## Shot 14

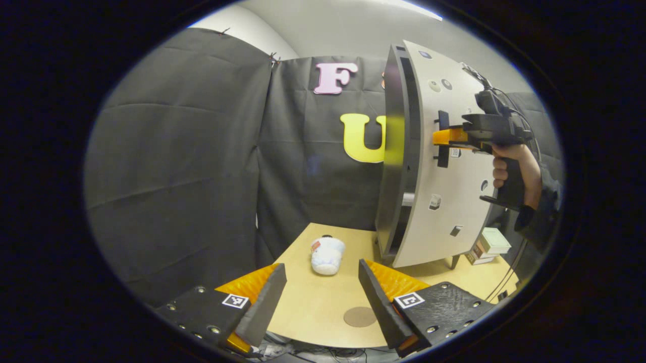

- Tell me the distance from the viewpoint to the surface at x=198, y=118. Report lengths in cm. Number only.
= 58.6
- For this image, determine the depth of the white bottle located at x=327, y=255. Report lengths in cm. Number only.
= 53.8
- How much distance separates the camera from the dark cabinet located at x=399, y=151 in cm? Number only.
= 45.2
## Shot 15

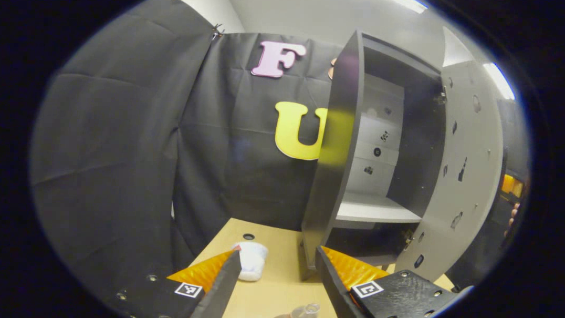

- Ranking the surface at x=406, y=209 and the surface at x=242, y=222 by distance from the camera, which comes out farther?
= surface at x=242, y=222
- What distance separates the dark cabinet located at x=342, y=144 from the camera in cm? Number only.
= 45.8
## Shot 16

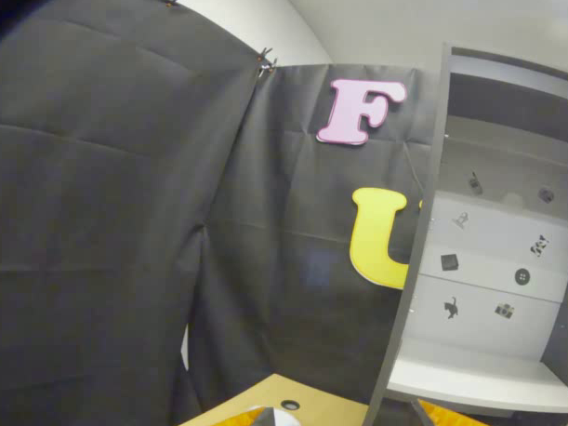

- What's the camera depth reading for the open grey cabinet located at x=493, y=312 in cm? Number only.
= 52.1
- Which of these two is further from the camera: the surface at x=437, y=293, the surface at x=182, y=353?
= surface at x=182, y=353
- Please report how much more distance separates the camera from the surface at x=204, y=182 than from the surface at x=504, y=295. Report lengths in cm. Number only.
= 59.1
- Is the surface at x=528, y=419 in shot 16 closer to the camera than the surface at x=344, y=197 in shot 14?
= Yes
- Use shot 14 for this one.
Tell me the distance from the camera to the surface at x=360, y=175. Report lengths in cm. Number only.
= 91.0
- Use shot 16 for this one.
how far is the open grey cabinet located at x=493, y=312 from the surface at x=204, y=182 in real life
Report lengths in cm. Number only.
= 105.3
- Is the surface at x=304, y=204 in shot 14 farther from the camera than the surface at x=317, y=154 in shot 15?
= Yes
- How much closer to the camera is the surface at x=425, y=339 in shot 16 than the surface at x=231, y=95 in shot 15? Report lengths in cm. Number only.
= 29.3
